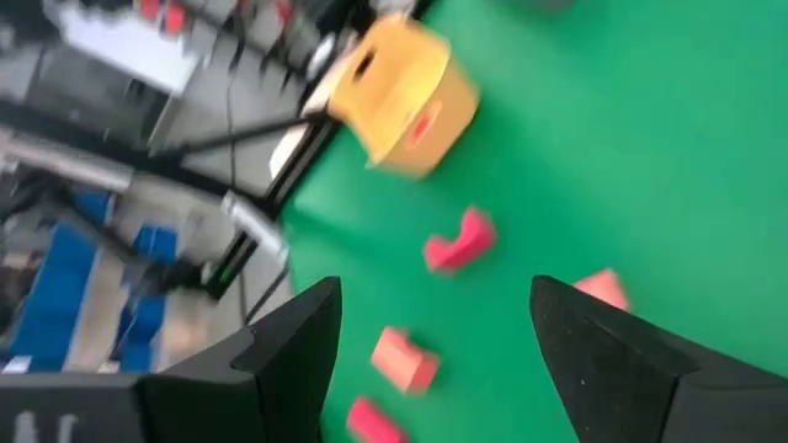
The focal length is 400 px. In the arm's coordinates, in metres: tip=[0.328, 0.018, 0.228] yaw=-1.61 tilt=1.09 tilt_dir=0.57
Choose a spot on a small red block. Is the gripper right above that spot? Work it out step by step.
Small red block: pixel (447, 256)
Where the gripper would land: (685, 361)
Gap right in the image ≈ -0.162 m
Gap up in the image ≈ 0.110 m
Image right, in the arm's axes = (cos(yaw), sin(yaw)) = (cos(-1.61), sin(-1.61)) = (-0.039, -0.999)
Image up, in the arm's axes = (-sin(yaw), cos(yaw)) = (0.999, -0.039)
Move = gap right × image right + gap up × image up = -0.162 × (-0.039, -0.999) + 0.110 × (0.999, -0.039) = (0.116, 0.158) m
Target = tip + move = (0.328, 0.018) + (0.116, 0.158) = (0.444, 0.176) m
Distance to move = √(0.116² + 0.158²) = 0.196 m
Lined up (within 0.02 m)? 0.196 ≥ 0.02, so no
